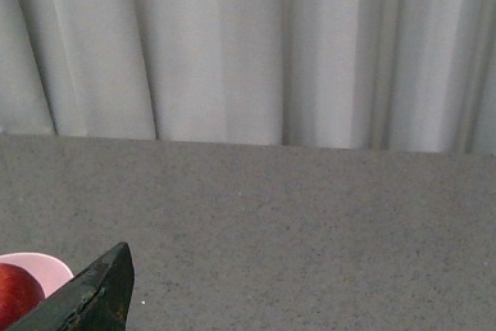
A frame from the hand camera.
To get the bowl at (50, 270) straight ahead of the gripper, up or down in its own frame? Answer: Down.
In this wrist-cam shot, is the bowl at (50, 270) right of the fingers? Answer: No.
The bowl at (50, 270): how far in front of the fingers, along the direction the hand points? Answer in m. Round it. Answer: 0.25 meters.
